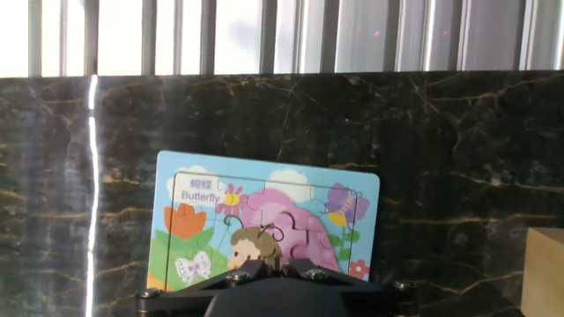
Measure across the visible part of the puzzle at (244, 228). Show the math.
Actual size: about 14.7 cm
Edge pixels: (153, 220), (372, 240)
Apparent size = sqrt((372 - 153)^2 + (240 - 220)^2) = 220 px
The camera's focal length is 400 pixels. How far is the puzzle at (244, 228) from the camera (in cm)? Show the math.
Distance from the camera = focal length * actual size / apparent size = 400 * 14.7 / 220 = 26.7 cm
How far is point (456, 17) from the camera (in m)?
0.251
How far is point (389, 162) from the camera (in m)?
0.260
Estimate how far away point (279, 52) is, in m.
0.260
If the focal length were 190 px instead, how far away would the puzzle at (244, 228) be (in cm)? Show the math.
Distance from the camera = focal length * actual size / apparent size = 190 * 14.7 / 220 = 12.7 cm
